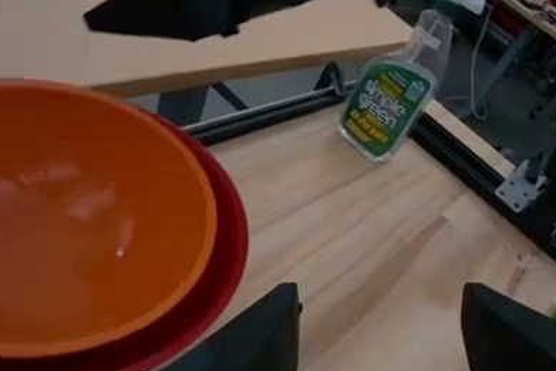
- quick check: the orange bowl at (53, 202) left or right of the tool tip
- Left.
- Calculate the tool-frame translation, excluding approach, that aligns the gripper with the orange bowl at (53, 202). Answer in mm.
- 254 mm to the left; 55 mm down.
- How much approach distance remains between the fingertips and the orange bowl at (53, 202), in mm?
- 265 mm.
